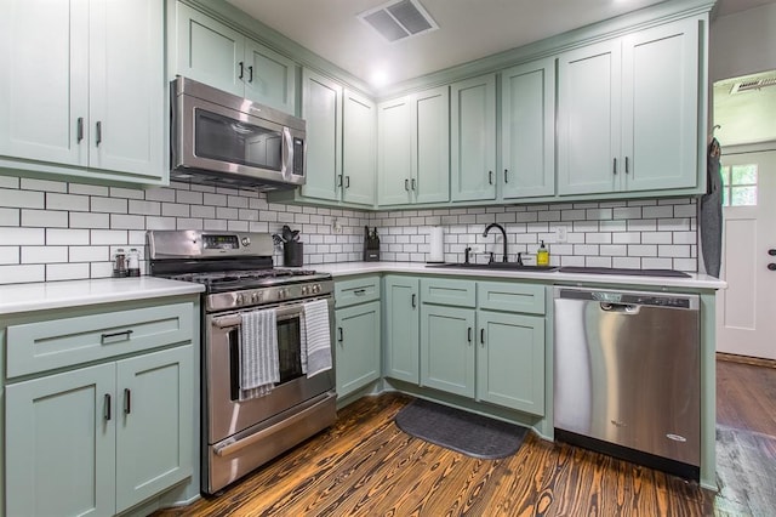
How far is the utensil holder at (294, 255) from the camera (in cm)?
277.4
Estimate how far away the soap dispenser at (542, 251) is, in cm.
274.3
